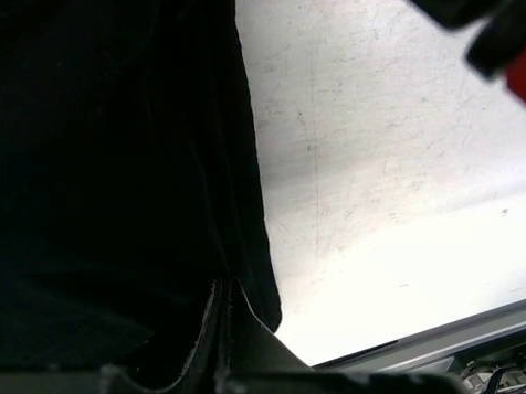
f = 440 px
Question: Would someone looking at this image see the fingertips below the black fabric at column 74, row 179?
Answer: yes

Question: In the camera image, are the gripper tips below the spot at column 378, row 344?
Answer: no

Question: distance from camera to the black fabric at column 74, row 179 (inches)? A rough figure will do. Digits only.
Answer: 5

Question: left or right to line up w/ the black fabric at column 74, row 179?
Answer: left

